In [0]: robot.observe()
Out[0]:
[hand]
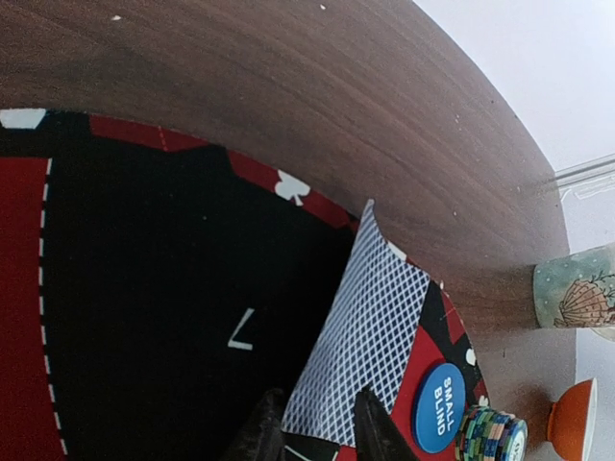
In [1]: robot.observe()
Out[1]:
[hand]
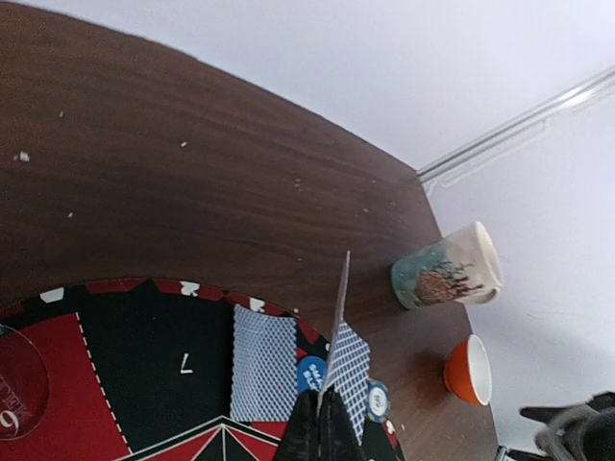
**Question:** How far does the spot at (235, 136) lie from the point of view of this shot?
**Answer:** 0.316 m.

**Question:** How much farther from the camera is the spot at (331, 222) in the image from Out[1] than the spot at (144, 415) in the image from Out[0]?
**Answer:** 0.315 m.

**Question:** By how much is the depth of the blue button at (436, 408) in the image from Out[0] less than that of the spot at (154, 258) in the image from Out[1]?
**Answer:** 0.064 m.

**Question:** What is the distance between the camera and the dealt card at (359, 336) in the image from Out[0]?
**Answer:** 0.121 m.

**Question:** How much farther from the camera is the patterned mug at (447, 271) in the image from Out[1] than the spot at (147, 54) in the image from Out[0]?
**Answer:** 0.288 m.

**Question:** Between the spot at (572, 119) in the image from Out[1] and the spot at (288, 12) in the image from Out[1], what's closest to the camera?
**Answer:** The spot at (288, 12) in the image from Out[1].

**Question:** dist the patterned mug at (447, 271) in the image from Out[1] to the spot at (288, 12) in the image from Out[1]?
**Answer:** 0.362 m.

